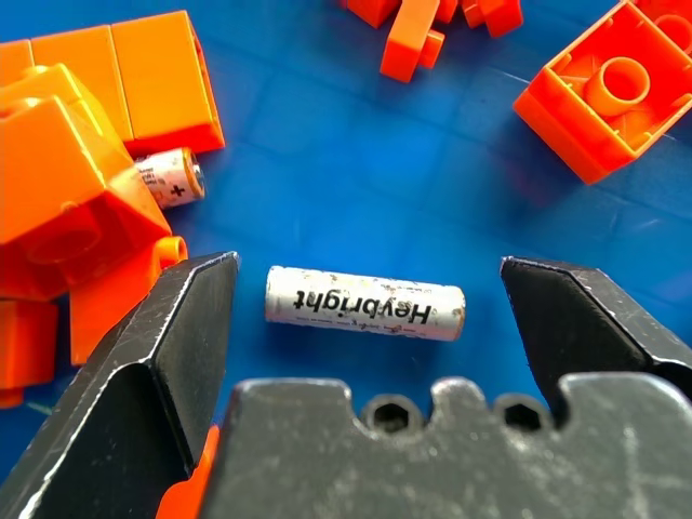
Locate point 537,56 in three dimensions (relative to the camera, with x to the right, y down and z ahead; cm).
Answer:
(6.4, -6.5, 13.6)

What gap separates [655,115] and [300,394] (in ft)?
0.40

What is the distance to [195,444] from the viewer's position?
70mm

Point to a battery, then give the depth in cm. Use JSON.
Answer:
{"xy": [367, 304], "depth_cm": 10.5}

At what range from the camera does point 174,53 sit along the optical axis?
114 mm

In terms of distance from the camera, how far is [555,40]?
136mm

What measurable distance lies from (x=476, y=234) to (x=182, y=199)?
8.3 cm

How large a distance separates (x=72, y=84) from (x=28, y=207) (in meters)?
0.03

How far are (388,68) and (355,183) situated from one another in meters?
0.04

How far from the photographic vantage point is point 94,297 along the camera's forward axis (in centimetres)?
10.1

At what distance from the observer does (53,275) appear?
9.8 centimetres

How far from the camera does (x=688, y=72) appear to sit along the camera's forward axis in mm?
111

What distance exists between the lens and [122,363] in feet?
0.19

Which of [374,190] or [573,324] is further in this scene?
[374,190]

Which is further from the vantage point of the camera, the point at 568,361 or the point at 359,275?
the point at 359,275

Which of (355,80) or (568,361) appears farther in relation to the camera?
(355,80)

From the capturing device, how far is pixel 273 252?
120 millimetres

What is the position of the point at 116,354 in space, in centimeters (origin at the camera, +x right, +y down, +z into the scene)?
(-3.2, 1.4, 6.1)
